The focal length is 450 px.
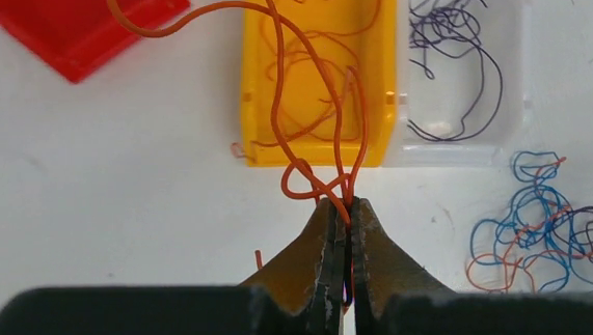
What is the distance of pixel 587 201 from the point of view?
0.442 metres

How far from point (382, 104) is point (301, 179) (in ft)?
0.380

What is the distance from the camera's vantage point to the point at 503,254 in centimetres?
44.1

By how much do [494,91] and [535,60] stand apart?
0.188 ft

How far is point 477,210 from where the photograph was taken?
43.8cm

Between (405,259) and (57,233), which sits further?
(57,233)

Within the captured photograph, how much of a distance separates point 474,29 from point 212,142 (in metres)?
0.275

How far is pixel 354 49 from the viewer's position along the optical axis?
42.5 centimetres

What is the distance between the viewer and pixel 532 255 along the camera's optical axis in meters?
0.442

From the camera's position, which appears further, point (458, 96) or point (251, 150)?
point (458, 96)

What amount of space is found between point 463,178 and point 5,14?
1.326ft

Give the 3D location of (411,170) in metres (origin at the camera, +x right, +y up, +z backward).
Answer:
(0.114, -0.003, -0.435)

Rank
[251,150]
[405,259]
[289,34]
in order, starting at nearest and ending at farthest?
[405,259]
[251,150]
[289,34]

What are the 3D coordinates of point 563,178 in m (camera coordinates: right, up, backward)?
(0.279, -0.012, -0.440)

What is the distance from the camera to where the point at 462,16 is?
0.418 metres

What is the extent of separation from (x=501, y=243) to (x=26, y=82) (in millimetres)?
468

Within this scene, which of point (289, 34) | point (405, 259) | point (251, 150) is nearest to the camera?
point (405, 259)

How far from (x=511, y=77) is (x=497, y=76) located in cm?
5.4

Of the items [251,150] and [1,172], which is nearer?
[251,150]

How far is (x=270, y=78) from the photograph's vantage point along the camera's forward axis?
40.2 centimetres

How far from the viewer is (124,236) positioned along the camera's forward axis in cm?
42.7

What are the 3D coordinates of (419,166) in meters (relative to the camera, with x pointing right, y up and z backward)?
(0.120, 0.001, -0.430)

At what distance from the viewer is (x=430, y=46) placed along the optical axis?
42.5 cm
